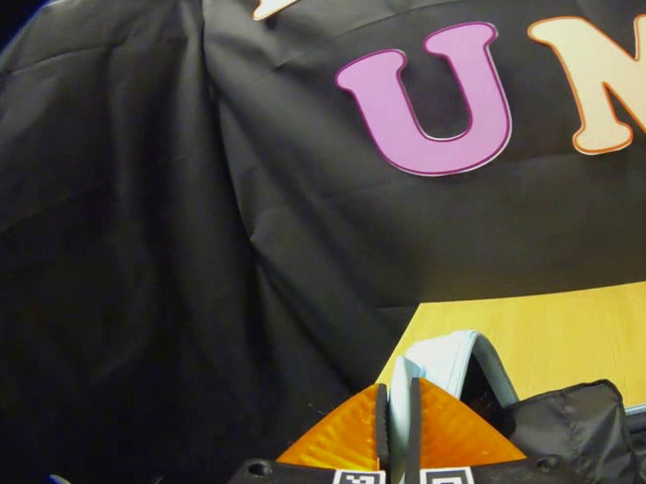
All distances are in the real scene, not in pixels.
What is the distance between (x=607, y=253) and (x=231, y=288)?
89.7cm

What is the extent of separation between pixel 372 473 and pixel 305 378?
91.2cm

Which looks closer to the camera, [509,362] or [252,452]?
[509,362]

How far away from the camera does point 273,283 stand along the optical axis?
2.915 ft

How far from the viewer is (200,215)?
78.7 cm

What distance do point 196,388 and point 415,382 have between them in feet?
2.604

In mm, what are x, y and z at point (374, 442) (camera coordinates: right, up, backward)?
(12, -76, -86)

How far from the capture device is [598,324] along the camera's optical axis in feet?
1.325

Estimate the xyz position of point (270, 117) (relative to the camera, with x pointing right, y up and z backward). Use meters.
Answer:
(-0.147, 0.348, -0.738)

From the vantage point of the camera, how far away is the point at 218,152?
822 mm

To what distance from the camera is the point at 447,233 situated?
2.052ft

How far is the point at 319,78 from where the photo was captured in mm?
625

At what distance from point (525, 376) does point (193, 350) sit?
29.52 inches

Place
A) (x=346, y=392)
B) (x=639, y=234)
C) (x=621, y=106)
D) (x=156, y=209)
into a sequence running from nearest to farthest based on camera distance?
(x=621, y=106), (x=639, y=234), (x=156, y=209), (x=346, y=392)

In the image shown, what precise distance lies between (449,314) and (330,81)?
654 millimetres

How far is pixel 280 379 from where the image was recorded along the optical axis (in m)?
0.863

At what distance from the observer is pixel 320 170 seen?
0.714 m

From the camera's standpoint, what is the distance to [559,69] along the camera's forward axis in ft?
1.141

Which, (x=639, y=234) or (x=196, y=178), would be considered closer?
(x=639, y=234)

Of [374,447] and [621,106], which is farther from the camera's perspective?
[621,106]

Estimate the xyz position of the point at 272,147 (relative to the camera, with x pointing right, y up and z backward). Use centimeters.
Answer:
(-13.7, 26.7, -76.7)

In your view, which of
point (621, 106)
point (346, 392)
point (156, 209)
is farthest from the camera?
point (346, 392)

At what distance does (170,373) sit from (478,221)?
2.718 feet
